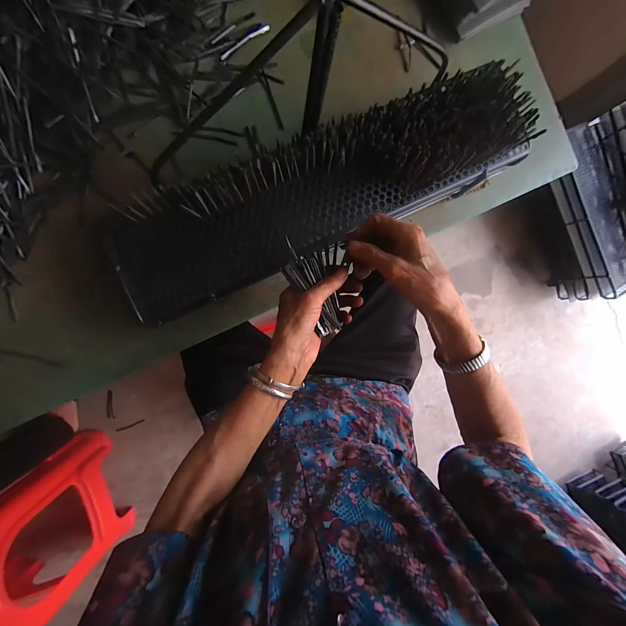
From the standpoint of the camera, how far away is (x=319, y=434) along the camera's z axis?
355 mm

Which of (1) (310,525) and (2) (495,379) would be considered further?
(2) (495,379)

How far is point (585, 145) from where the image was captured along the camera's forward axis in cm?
106.0

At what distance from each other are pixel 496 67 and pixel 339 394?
51.3 cm

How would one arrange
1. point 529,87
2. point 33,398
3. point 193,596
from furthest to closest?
1. point 529,87
2. point 33,398
3. point 193,596

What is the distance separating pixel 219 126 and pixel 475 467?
1.877ft

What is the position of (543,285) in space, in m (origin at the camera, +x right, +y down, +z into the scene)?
(1.015, -0.122, 1.175)

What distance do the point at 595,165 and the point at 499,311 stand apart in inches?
25.82

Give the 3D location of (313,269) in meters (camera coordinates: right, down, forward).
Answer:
(0.000, -0.052, 0.320)

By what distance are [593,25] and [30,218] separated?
1.653 meters

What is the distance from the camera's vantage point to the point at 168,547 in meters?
0.249

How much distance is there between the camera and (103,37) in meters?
0.354

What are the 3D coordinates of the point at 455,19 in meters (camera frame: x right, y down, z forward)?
(0.247, -0.511, 0.464)

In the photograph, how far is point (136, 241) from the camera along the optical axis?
0.335 m

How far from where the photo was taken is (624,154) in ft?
3.146

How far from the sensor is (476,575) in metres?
0.191

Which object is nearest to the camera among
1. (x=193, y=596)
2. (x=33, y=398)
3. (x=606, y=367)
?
(x=193, y=596)

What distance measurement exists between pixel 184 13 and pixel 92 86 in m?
0.181

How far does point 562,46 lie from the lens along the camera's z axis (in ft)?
3.172

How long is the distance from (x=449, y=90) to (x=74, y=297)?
1.912 feet

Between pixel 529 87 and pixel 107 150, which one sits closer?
pixel 107 150

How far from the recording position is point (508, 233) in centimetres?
113.0

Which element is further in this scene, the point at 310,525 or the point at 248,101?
the point at 248,101
